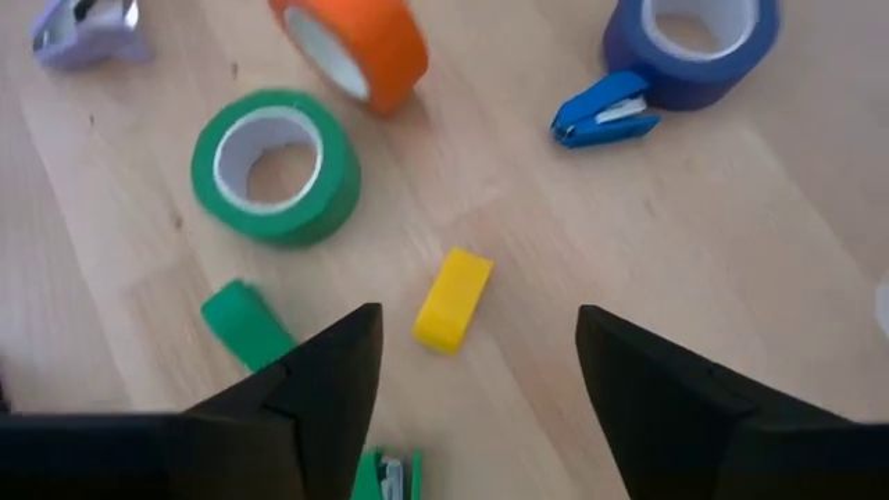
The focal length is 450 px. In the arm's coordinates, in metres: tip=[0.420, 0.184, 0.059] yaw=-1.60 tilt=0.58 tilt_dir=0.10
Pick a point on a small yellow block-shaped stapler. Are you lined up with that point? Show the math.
Small yellow block-shaped stapler: pixel (453, 299)
Where the gripper would land: (486, 335)
Offset right in the image ≈ -0.011 m
Offset up in the image ≈ 0.013 m
Image right, in the arm's axes = (cos(yaw), sin(yaw)) = (cos(-1.60), sin(-1.60)) = (-0.029, -1.000)
Image up, in the arm's axes = (-sin(yaw), cos(yaw)) = (1.000, -0.029)
Move = offset right · image right + offset up · image up = -0.011 · (-0.029, -1.000) + 0.013 · (1.000, -0.029) = (0.013, 0.011) m
Goal = tip + move = (0.420, 0.184) + (0.013, 0.011) = (0.433, 0.195) m
Length of the move = √(0.013² + 0.011²) = 0.017 m
Lined up (within 0.02 m)? 0.017 < 0.02, so yes
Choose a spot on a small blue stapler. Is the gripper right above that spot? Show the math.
Small blue stapler: pixel (607, 111)
Where the gripper would land: (486, 335)
Offset right in the image ≈ 0.050 m
Offset up in the image ≈ 0.088 m
Image right, in the arm's axes = (cos(yaw), sin(yaw)) = (cos(-1.60), sin(-1.60)) = (-0.029, -1.000)
Image up, in the arm's axes = (-sin(yaw), cos(yaw)) = (1.000, -0.029)
Move = offset right · image right + offset up · image up = 0.050 · (-0.029, -1.000) + 0.088 · (1.000, -0.029) = (0.087, -0.053) m
Goal = tip + move = (0.420, 0.184) + (0.087, -0.053) = (0.507, 0.131) m
Length of the move = √(0.087² + (-0.053)²) = 0.102 m
Lined up (within 0.02 m)? 0.102 ≥ 0.02, so no
